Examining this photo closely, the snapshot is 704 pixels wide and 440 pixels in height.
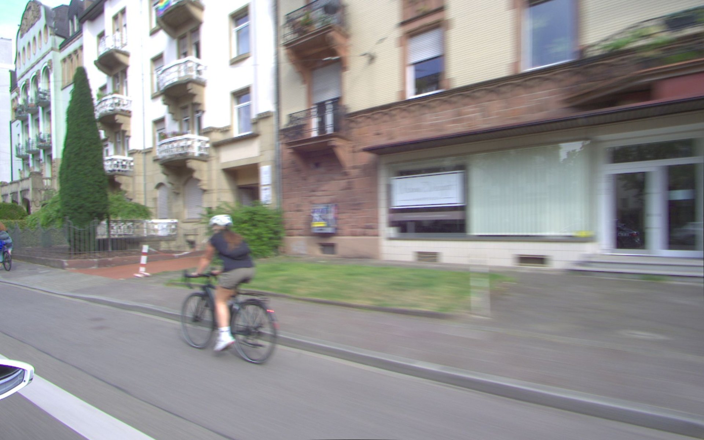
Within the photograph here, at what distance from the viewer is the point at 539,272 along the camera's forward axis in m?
8.91

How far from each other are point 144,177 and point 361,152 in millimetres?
15871

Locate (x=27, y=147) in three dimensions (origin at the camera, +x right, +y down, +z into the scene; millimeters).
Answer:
(-30898, -7283, 34246)

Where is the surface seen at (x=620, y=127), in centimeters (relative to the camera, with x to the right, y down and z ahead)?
(629, -223, 845)

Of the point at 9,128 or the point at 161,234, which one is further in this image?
the point at 9,128

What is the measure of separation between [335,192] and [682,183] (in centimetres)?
1168

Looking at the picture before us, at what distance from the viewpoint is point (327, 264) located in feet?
35.4

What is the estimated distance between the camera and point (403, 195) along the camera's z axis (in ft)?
38.3

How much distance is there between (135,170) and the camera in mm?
21818

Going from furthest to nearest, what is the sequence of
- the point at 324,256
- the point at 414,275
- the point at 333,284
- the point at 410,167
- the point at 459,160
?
the point at 324,256 → the point at 410,167 → the point at 459,160 → the point at 414,275 → the point at 333,284

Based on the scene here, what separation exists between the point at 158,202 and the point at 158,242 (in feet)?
13.2

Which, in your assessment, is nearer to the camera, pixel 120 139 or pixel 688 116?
pixel 688 116

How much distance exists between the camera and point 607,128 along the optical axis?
8613 mm

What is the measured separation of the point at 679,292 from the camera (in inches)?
265

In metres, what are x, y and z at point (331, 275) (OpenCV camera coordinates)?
(-0.50, 1.11, 8.55)

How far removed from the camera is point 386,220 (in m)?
12.1

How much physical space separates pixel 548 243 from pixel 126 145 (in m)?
24.2

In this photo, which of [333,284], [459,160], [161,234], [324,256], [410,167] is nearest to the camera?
[333,284]

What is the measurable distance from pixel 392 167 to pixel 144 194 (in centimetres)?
1693

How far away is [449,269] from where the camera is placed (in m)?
9.89

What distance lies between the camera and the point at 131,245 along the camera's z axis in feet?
59.4

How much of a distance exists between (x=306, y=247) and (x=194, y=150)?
342 inches

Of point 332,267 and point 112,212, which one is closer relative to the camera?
point 332,267
